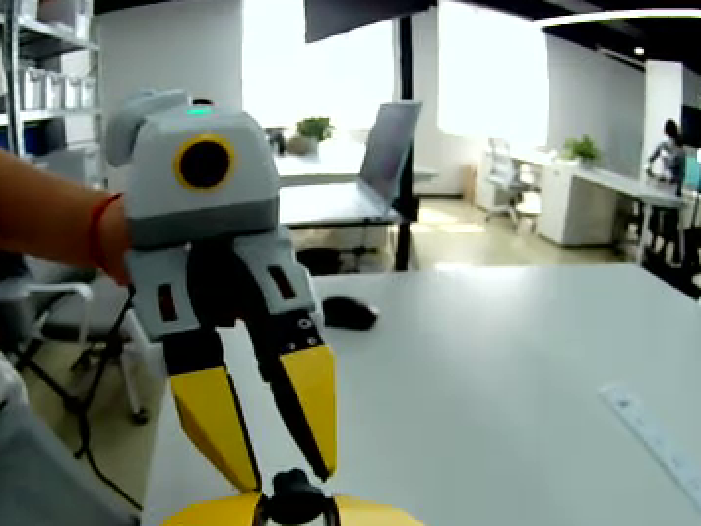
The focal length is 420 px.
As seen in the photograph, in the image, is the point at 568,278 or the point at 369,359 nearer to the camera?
the point at 369,359

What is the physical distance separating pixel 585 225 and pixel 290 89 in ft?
10.650

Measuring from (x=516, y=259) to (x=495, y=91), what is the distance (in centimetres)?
252.9

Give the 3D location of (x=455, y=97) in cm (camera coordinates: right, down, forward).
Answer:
(129.5, -195.8, 459.6)

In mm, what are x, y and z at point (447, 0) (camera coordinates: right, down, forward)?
(1270, -3111, 4193)

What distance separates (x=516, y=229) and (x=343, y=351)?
12.880 ft

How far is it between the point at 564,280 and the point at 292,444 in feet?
2.428

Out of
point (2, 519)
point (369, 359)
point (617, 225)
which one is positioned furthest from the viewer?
point (617, 225)

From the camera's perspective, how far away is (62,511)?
21.8cm

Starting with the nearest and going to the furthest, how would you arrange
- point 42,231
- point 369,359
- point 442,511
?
point 42,231
point 442,511
point 369,359

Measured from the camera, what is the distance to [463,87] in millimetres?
4567

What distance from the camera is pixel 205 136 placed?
0.536 feet

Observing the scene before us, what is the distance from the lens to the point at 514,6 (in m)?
4.317

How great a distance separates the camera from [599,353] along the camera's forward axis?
59.1 centimetres

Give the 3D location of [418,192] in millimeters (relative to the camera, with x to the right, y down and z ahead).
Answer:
(836, -859, 4988)

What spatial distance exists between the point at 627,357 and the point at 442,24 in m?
4.772

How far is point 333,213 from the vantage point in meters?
0.874

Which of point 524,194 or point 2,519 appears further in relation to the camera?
point 524,194

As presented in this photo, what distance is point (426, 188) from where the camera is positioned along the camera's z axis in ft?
16.301

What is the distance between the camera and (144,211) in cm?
16.6

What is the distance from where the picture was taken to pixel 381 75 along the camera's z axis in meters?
4.216

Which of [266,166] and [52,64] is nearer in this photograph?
[266,166]

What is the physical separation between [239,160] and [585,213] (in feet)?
13.524
